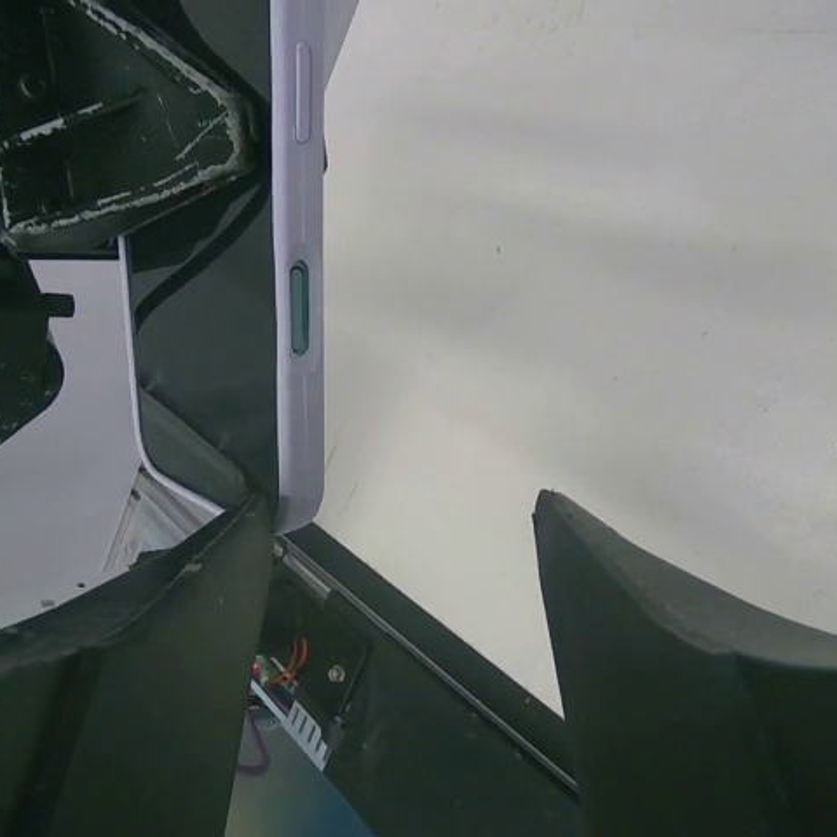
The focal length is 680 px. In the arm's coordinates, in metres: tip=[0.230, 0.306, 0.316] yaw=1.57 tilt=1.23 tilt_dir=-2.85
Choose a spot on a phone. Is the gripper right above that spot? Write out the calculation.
Phone: at (224, 278)
Where the gripper would land: (749, 559)
Error right in the image ≈ -0.023 m
Error up in the image ≈ 0.050 m
Image right, in the arm's axes = (cos(yaw), sin(yaw)) = (cos(1.57), sin(1.57)) = (0.001, 1.000)
Image up, in the arm's axes = (-sin(yaw), cos(yaw)) = (-1.000, 0.001)
Move = error right × image right + error up × image up = -0.023 × (0.001, 1.000) + 0.050 × (-1.000, 0.001) = (-0.050, -0.023) m
Target = tip + move = (0.230, 0.306) + (-0.050, -0.023) = (0.180, 0.283) m
Length of the move = √((-0.050)² + (-0.023)²) = 0.055 m
Lined up (within 0.02 m)? 0.055 ≥ 0.02, so no
